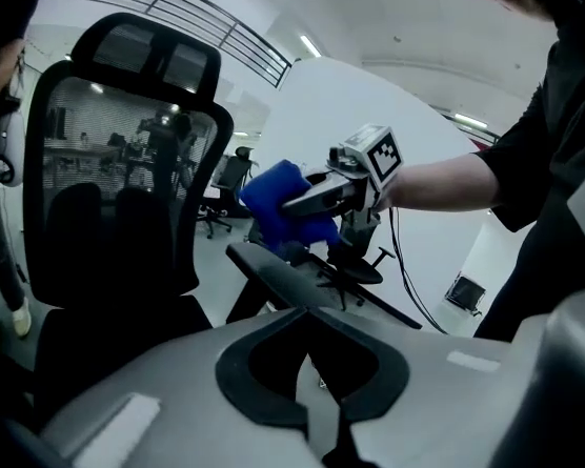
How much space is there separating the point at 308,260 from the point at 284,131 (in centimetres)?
220.2

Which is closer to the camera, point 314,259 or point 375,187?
point 375,187

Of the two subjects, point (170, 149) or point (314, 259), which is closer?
point (170, 149)

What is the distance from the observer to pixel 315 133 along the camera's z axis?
2120 mm

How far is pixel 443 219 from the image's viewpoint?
4.168 feet

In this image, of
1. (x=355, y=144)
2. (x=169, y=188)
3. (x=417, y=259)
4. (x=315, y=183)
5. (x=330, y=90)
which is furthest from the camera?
(x=330, y=90)

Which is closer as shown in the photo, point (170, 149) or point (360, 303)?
point (170, 149)

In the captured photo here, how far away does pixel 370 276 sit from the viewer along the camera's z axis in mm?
1371

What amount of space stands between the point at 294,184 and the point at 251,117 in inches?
142.53

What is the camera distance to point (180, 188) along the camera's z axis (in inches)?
13.54

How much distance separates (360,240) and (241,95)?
130.37 inches

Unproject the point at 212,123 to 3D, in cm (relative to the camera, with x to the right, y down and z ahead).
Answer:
(-21.2, -28.2, 33.9)

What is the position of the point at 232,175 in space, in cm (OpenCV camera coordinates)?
(-83.9, -80.6, 205.4)

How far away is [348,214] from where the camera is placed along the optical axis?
0.779 feet

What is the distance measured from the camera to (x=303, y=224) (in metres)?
0.22

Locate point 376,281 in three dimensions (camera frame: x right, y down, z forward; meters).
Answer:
(0.778, 0.450, 1.334)

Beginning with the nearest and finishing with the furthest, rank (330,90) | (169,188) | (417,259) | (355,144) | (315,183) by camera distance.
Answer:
(355,144) < (315,183) < (169,188) < (417,259) < (330,90)

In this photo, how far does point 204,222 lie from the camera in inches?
84.06

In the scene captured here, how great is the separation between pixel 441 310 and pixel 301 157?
291.9 cm

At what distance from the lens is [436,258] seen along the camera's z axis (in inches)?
52.59

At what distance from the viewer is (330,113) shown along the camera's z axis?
1955mm

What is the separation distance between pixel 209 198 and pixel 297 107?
2137 millimetres

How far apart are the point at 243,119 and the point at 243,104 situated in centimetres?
31.1
